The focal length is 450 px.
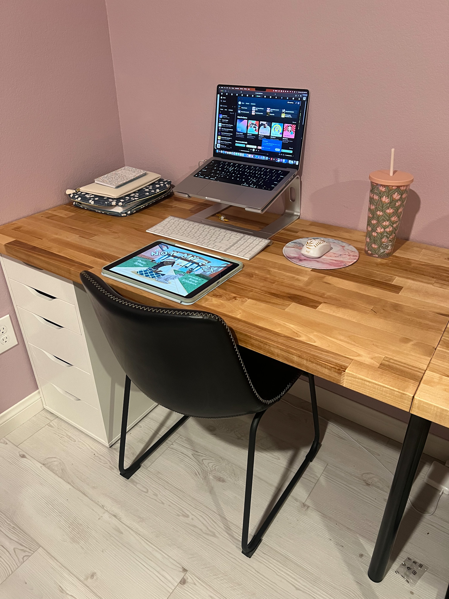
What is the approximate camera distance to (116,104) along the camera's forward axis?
1796 mm

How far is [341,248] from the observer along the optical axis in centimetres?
132

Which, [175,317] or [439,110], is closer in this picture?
[175,317]

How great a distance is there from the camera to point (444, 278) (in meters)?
1.16

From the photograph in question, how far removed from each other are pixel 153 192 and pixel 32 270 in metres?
0.52

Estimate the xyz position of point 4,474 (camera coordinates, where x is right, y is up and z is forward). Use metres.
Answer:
(-0.77, -0.61, 1.57)

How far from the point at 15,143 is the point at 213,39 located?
2.41ft

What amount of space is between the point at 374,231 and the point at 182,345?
644mm

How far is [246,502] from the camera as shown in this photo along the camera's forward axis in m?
1.25

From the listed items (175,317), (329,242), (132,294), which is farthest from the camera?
(329,242)

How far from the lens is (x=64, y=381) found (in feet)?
5.36

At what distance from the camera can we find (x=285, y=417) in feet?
5.81

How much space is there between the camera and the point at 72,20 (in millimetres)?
1547

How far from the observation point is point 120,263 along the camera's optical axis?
1225 mm

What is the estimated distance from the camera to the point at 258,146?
1.47m

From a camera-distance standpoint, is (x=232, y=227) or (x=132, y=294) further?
(x=232, y=227)

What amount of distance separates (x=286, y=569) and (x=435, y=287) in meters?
0.88

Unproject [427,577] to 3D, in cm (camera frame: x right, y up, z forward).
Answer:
(57, -77, 125)

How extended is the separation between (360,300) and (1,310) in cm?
123

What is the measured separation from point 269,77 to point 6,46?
0.82 meters

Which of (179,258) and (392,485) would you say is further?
(179,258)

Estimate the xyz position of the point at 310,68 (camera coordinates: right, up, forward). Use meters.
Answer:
(0.26, 0.69, 1.33)

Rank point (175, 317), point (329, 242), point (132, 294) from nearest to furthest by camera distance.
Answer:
point (175, 317)
point (132, 294)
point (329, 242)
